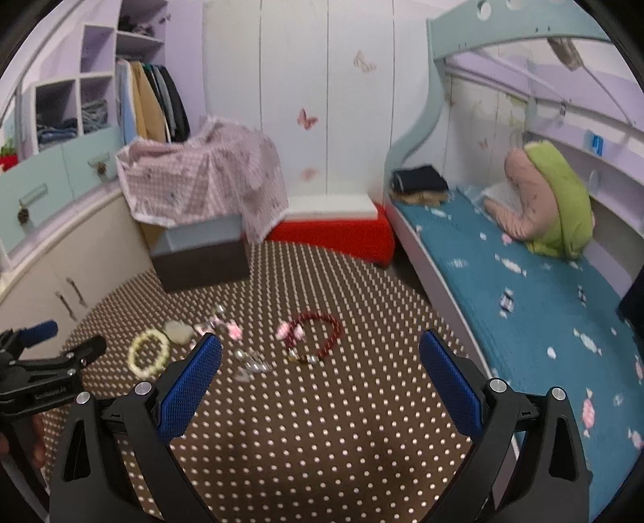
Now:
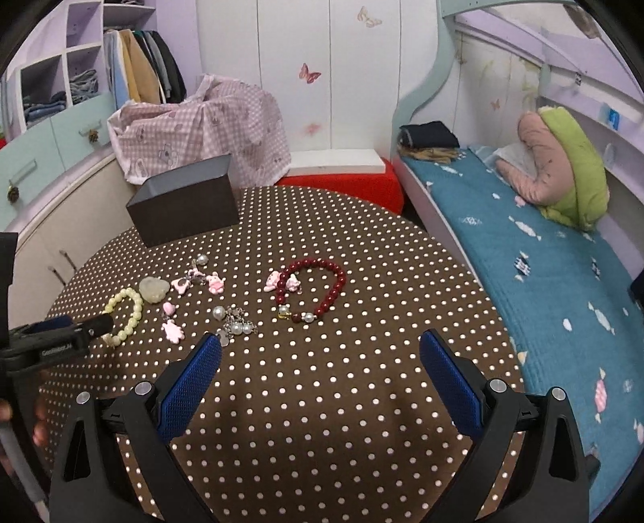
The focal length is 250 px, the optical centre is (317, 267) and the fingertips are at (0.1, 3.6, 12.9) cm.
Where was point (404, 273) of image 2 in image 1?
[388, 324]
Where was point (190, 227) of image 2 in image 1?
[206, 279]
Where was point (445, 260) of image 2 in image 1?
[422, 312]
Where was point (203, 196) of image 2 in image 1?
[221, 256]
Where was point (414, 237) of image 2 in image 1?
[398, 294]
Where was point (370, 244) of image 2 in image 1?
[361, 301]
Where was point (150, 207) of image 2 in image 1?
[170, 260]
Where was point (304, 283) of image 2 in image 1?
[308, 332]
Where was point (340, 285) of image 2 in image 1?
[337, 334]
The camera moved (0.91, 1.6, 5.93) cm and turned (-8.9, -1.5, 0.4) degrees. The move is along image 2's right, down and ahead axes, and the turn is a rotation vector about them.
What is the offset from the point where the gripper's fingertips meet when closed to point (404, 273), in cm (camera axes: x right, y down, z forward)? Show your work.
Same point in image 1: (388, 324)
Lens distortion: too large to triangulate
Depth ≈ 22.4 cm
Right of the camera ≈ 8.2 cm
Down from the camera ≈ 0.5 cm
Offset = (right, down, depth) - fingertips = (8.2, 0.5, 22.4) - (0.1, 3.6, 12.9) = (8.1, -3.1, 9.5) cm
Is that point where the fingertips would close? no
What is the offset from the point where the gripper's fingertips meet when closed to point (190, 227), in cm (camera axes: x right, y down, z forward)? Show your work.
Same point in image 1: (206, 279)
Lens distortion: too large to triangulate
Depth ≈ 28.4 cm
Right of the camera ≈ -16.0 cm
Down from the camera ≈ -5.1 cm
Offset = (right, down, depth) - fingertips = (-16.0, -5.1, 28.4) - (0.1, 3.6, 12.9) = (-16.1, -8.7, 15.5) cm
Is that point where the fingertips would close? no
